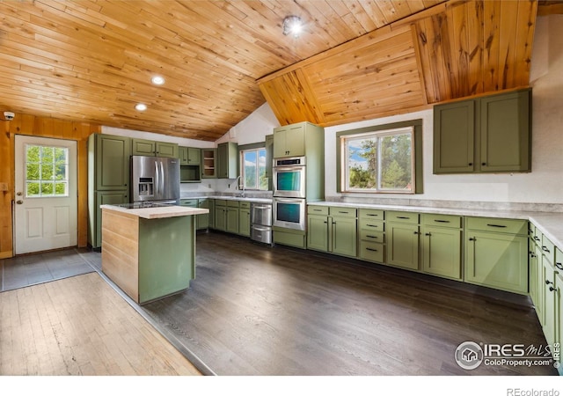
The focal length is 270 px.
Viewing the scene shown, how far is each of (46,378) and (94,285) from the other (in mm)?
1669

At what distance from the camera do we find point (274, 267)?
3.88 m

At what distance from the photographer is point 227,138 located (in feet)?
22.6

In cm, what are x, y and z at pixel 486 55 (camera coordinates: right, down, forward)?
(232, -162, 302)

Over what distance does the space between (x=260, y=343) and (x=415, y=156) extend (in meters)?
3.34

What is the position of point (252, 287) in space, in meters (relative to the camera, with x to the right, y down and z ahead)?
(-0.34, 1.05, 3.15)

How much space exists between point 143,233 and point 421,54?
3828 millimetres

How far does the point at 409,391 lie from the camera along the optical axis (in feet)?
5.06

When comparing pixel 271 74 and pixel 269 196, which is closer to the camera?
pixel 271 74

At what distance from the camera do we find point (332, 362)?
71.8 inches

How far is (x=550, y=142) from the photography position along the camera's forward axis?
2.96 metres

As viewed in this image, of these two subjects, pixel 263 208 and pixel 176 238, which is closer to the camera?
pixel 176 238

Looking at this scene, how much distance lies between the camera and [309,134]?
470cm

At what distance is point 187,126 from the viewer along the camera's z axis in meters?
6.12

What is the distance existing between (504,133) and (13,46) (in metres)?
5.91

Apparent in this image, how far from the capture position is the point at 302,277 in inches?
137

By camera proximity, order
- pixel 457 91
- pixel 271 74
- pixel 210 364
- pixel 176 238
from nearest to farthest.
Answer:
pixel 210 364 < pixel 176 238 < pixel 457 91 < pixel 271 74

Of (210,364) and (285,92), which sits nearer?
(210,364)

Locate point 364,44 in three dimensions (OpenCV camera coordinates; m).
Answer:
(1.07, -1.98, 3.45)

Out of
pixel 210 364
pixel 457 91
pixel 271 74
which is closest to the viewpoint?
pixel 210 364

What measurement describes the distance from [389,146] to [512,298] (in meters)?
2.50

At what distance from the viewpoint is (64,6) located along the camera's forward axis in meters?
2.85

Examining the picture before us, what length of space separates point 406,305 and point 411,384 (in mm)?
1180
